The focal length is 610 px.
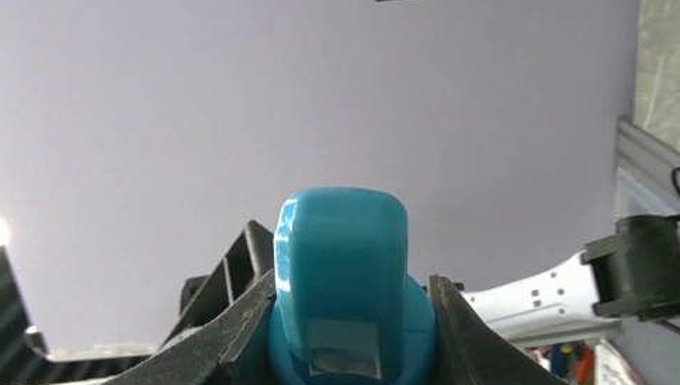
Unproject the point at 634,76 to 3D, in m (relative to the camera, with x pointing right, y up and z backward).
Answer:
(0.366, 0.144, -0.731)

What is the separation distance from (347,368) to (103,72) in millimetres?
738

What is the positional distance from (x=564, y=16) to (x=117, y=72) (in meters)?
0.545

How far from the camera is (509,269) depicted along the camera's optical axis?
85.4 centimetres

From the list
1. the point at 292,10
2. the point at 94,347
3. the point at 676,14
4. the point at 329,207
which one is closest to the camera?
the point at 329,207

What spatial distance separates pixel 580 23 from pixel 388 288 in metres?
0.714

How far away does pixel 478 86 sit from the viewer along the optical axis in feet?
2.461

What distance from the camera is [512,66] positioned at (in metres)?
0.739

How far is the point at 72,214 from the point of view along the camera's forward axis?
84.5 cm

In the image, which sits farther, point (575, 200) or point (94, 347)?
point (94, 347)

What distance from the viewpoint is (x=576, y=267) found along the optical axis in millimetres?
530

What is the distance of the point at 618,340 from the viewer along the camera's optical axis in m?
0.866

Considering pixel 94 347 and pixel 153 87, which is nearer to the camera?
pixel 153 87

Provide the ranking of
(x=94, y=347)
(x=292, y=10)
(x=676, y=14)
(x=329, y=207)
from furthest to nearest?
(x=94, y=347)
(x=292, y=10)
(x=676, y=14)
(x=329, y=207)

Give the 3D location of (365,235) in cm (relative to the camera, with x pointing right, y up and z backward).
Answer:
(0.4, -0.7, -9.5)

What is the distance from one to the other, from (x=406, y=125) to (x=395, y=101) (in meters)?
0.034

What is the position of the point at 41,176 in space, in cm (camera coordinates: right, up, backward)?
(-38.8, 2.1, -82.4)

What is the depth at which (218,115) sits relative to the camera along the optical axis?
779 mm

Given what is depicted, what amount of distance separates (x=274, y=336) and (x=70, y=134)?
76.8 centimetres

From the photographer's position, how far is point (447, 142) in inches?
30.74

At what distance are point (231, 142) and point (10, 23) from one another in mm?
287

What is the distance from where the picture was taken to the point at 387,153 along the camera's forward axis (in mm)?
789
